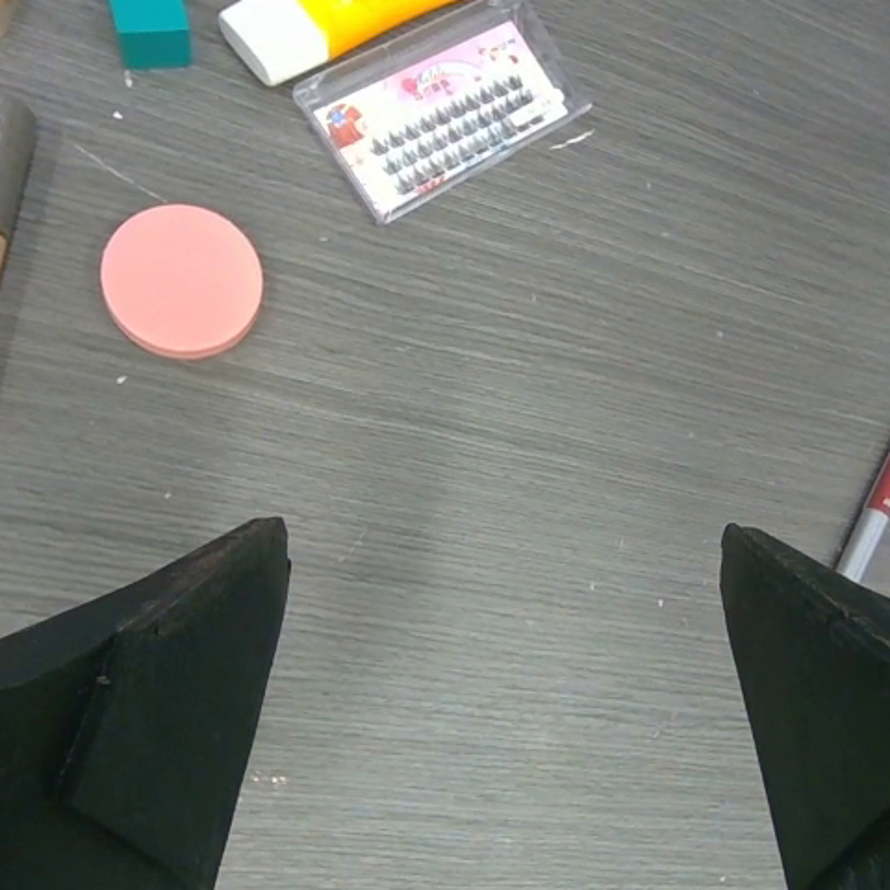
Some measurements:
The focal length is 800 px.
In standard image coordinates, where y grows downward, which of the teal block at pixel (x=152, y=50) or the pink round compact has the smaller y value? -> The teal block
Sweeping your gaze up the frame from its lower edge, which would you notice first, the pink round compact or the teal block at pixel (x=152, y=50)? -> The pink round compact
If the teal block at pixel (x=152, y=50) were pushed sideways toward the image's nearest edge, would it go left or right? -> Left
